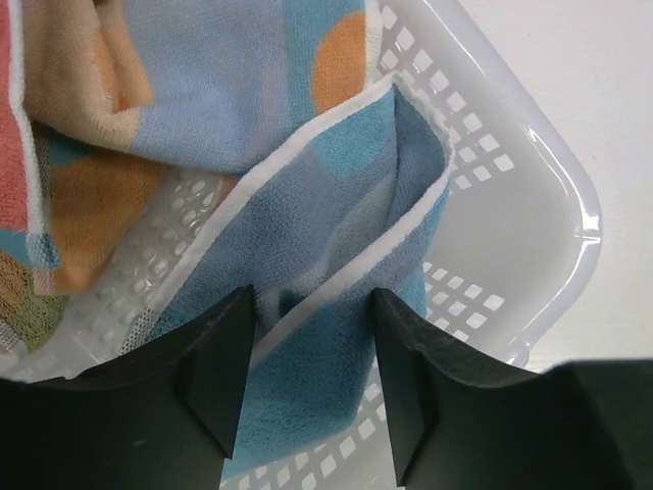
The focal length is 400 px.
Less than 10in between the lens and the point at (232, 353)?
yes
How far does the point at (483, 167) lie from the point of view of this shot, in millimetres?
163
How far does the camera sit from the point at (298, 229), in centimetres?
13.6
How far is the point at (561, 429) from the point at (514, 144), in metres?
0.133
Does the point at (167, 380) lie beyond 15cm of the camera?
no
